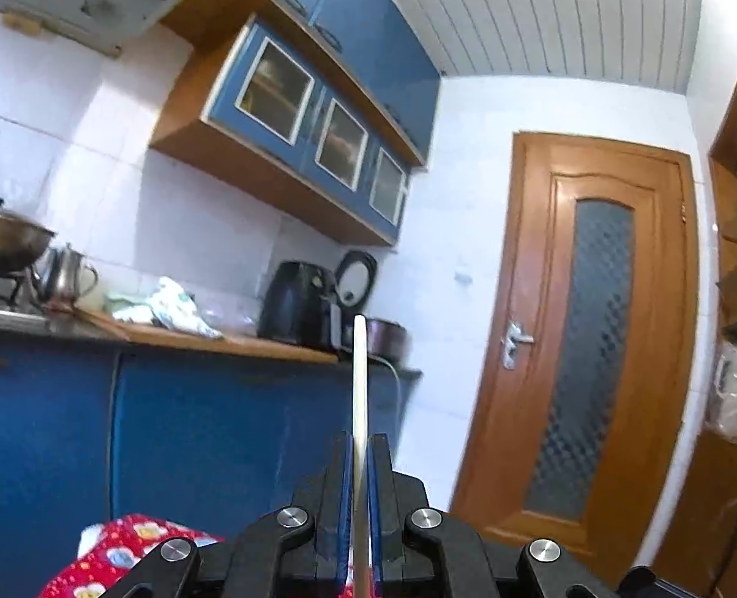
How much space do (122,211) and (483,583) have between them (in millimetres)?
1181

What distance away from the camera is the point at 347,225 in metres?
1.534

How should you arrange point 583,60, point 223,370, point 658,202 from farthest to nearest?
point 583,60 → point 658,202 → point 223,370

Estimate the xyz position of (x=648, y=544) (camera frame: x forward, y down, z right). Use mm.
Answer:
(916, 894, 1098)

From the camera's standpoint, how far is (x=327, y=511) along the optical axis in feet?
0.237

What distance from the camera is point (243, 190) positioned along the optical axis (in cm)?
130.5

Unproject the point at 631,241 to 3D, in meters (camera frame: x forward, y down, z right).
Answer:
(1.246, -0.264, 1.051)

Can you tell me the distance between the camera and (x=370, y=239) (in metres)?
1.667

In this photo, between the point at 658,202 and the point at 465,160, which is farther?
the point at 465,160

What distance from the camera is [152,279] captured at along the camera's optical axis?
1034 millimetres

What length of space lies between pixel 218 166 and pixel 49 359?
85.2 centimetres

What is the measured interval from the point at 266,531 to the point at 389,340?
1403 mm

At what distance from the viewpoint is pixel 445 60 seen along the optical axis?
169.0 cm

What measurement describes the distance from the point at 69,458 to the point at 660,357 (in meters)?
1.733

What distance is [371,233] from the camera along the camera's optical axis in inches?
61.99

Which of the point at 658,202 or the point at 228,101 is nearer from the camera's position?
the point at 228,101

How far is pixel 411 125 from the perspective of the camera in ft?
5.106

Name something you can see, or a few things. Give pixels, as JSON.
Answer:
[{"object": "long pale chopstick", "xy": [360, 379]}]
